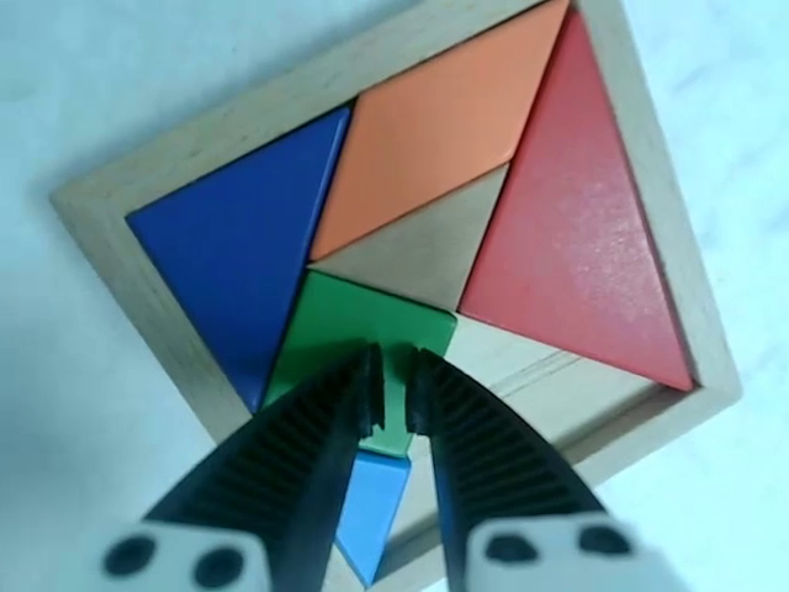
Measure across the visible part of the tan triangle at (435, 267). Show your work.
True span: about 2.3 cm
Edges: (408, 215), (456, 307)
Apparent span = sqrt((456 - 408)^2 + (307 - 215)^2) = 104 px
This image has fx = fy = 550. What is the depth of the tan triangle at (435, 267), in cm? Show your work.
Depth = focal length * true span / apparent span = 550 * 2.3 / 104 = 12.2 cm
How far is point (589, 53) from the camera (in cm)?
12.0
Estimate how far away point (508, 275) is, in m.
0.127
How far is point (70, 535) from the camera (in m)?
0.127
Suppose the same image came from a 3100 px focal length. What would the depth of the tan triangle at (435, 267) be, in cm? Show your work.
Depth = focal length * true span / apparent span = 3100 * 2.3 / 104 = 68.6 cm
